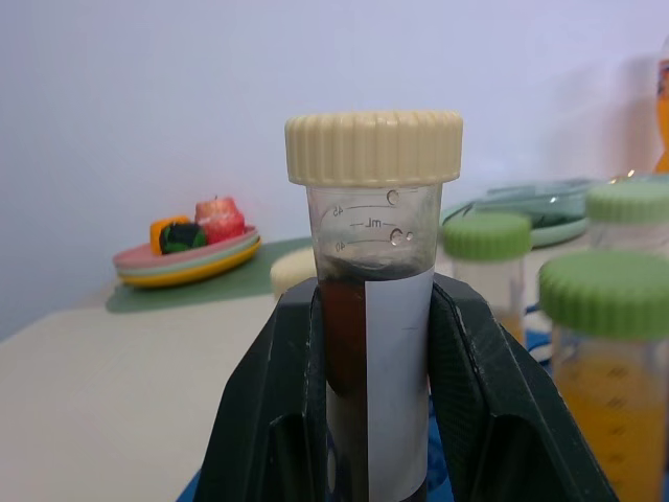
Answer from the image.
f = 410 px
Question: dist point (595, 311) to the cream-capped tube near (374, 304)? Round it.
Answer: 6 centimetres

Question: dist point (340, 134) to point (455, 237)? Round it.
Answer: 10 centimetres

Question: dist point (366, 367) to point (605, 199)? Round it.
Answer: 15 centimetres

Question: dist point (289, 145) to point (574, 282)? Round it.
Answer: 8 centimetres

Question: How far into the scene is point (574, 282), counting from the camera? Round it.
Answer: 10 centimetres

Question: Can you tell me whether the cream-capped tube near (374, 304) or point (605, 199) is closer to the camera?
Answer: The cream-capped tube near (374, 304)

